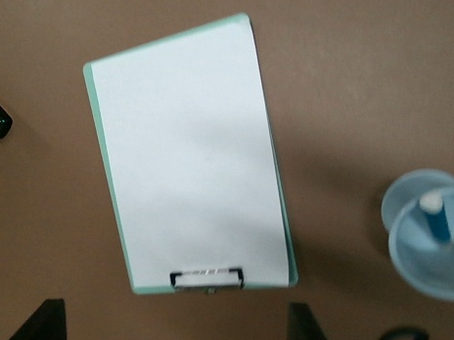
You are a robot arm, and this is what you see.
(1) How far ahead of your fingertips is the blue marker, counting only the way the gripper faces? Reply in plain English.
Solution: Around 4.3in to go.
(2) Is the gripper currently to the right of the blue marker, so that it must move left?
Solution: nope
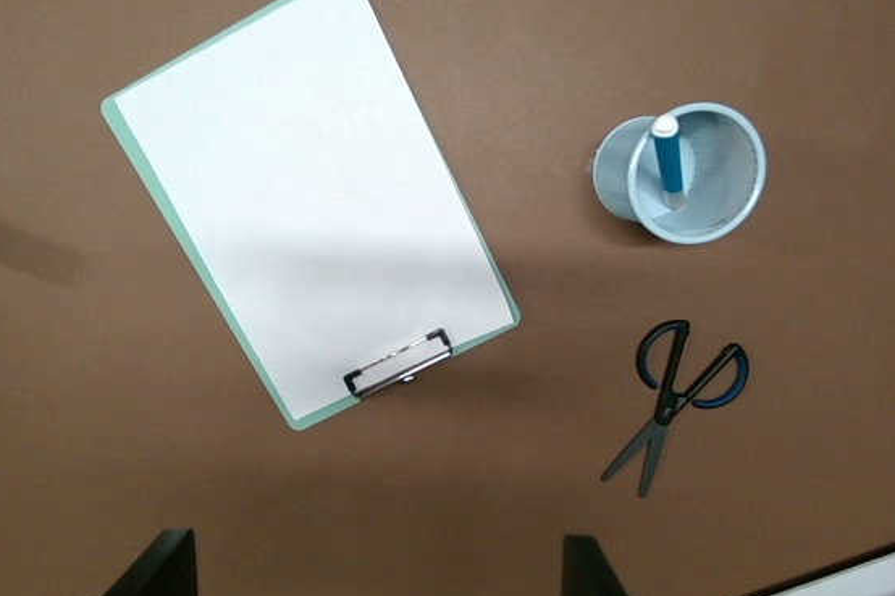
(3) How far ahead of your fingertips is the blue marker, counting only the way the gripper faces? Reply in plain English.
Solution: Around 9.1in to go.
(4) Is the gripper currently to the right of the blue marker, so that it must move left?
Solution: nope
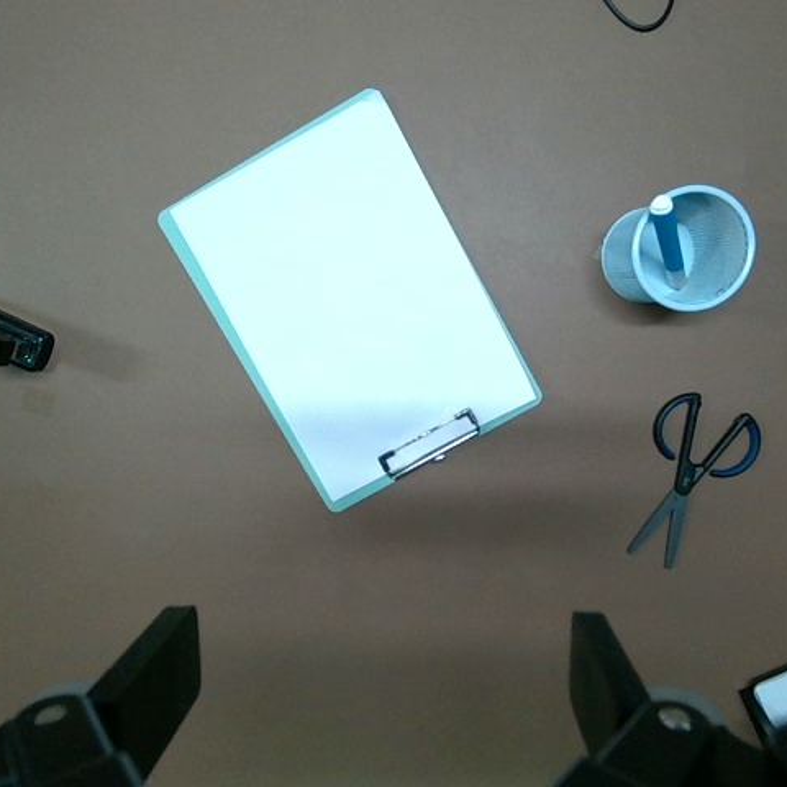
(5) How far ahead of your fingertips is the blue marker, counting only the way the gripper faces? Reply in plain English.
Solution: Around 11.6in to go.
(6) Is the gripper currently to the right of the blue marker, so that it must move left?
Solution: nope
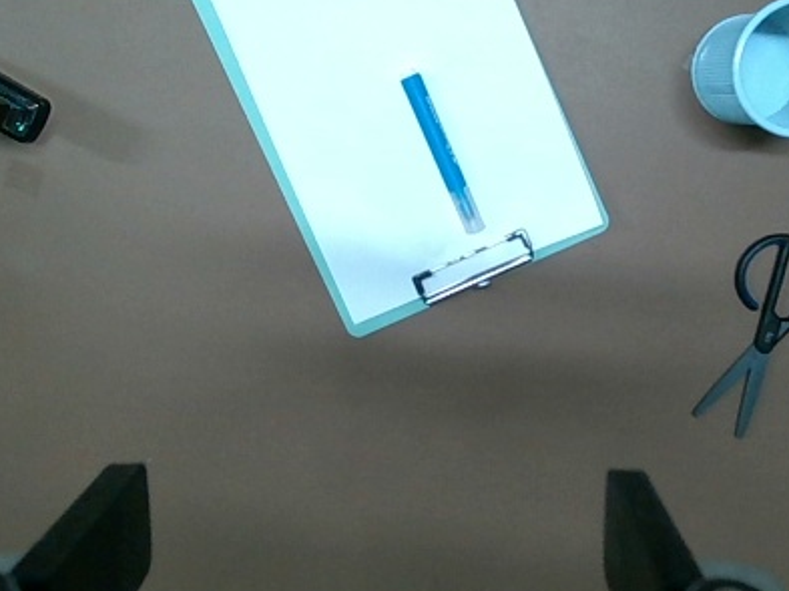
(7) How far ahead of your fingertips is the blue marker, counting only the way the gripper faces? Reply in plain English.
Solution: Around 17.0in to go.
